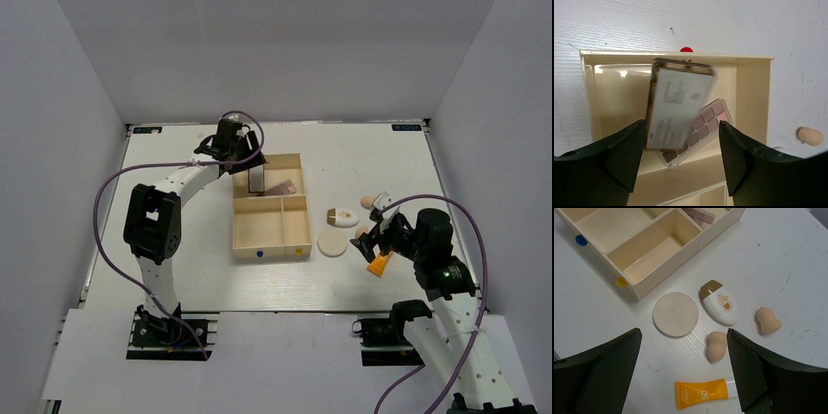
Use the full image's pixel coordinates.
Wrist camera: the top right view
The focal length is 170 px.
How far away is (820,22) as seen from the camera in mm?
370

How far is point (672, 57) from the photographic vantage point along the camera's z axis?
0.171m

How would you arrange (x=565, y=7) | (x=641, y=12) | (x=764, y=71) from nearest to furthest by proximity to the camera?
1. (x=565, y=7)
2. (x=641, y=12)
3. (x=764, y=71)

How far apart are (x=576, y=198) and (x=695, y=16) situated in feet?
0.826

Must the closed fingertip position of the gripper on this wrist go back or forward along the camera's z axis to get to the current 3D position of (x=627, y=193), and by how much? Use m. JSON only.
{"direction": "back", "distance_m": 0.042}

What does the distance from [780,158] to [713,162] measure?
0.719 feet

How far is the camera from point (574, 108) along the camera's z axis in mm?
199

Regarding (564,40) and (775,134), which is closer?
(564,40)

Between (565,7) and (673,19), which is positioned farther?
(673,19)

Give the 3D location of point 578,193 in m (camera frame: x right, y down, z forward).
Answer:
(-0.042, 0.034, 0.064)

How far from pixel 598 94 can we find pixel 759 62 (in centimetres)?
22.0

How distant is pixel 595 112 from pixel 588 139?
5.3 centimetres

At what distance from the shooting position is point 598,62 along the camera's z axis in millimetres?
187

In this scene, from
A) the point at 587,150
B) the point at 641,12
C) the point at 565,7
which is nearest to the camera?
the point at 587,150

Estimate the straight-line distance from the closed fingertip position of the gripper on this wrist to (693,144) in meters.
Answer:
0.128

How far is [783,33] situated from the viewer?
0.327 meters

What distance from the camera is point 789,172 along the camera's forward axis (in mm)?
46

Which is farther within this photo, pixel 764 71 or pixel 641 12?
pixel 764 71

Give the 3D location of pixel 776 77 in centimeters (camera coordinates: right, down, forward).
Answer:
(18.0, -5.6, 33.9)

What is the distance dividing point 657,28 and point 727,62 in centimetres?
11.5

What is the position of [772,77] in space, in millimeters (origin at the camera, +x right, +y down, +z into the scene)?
(170, -55, 334)

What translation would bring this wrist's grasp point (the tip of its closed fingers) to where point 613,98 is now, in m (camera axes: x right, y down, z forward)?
(-0.089, -0.025, 0.063)

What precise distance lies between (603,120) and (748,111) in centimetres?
21.5

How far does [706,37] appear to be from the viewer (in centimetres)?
25.8

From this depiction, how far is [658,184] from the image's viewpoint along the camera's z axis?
22.2 centimetres

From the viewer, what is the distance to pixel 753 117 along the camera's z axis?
0.266m

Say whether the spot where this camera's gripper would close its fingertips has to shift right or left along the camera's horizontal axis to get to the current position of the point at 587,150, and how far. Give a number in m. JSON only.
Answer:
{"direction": "left", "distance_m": 0.042}
